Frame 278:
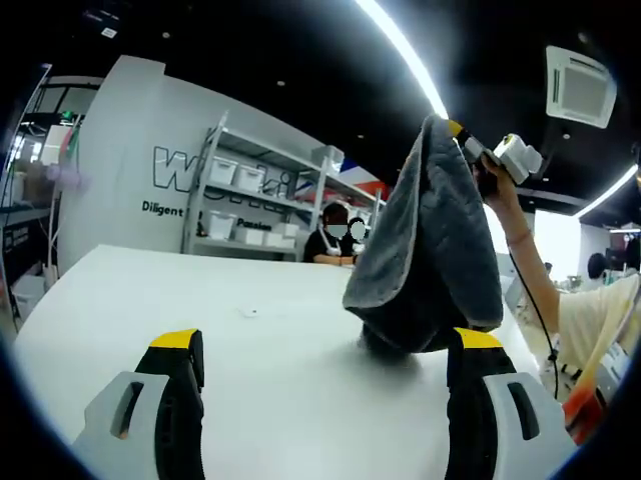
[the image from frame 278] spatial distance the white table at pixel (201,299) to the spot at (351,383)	35.1 cm
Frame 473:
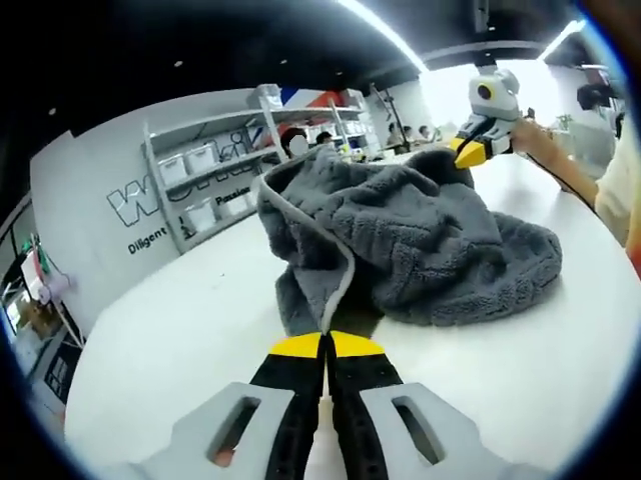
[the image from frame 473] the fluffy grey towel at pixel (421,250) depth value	13.0 cm
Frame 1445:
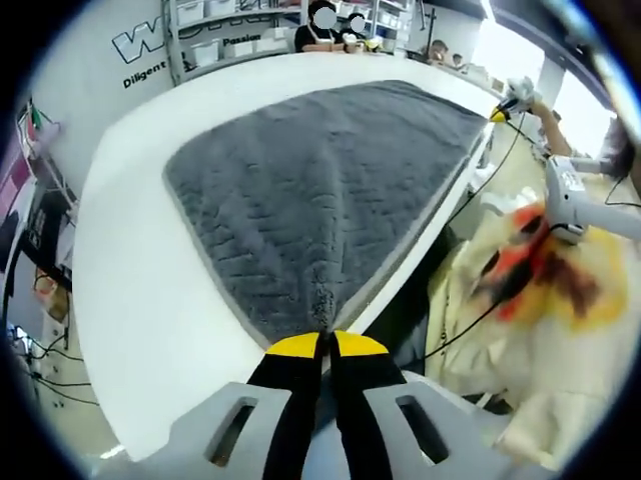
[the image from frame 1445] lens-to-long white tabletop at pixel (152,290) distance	13.8 cm
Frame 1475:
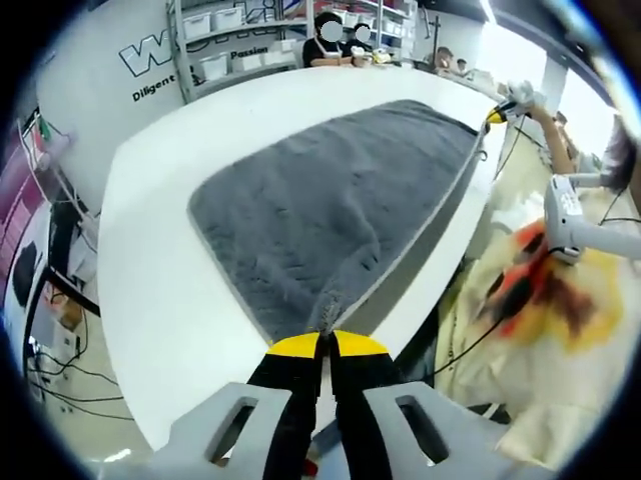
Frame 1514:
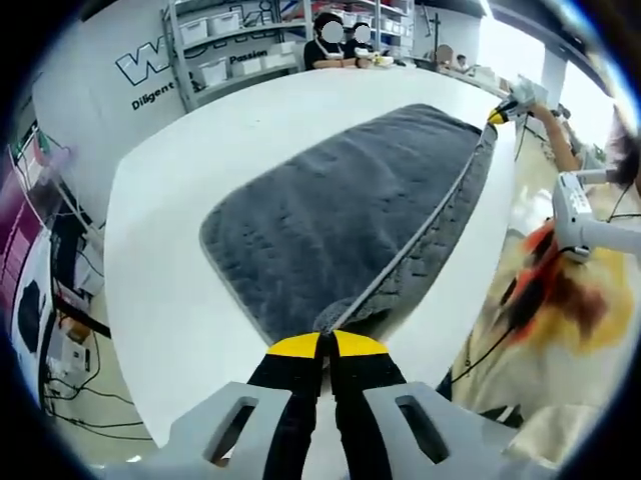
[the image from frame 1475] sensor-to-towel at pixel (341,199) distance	25.8 cm
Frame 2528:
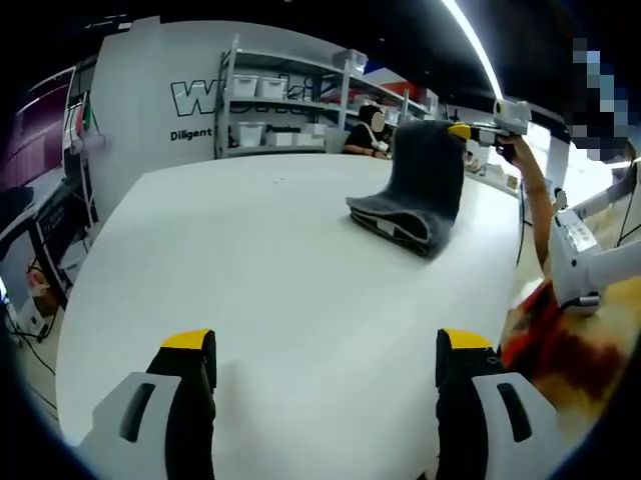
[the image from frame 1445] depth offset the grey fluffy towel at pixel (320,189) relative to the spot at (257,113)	-10.6 cm
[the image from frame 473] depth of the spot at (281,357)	8.0 cm
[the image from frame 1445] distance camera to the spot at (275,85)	41.9 cm
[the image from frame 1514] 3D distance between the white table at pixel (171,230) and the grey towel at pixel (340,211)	25.9 cm
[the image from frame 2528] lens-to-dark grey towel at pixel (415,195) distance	38.8 cm
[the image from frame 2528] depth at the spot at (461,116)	438.9 cm
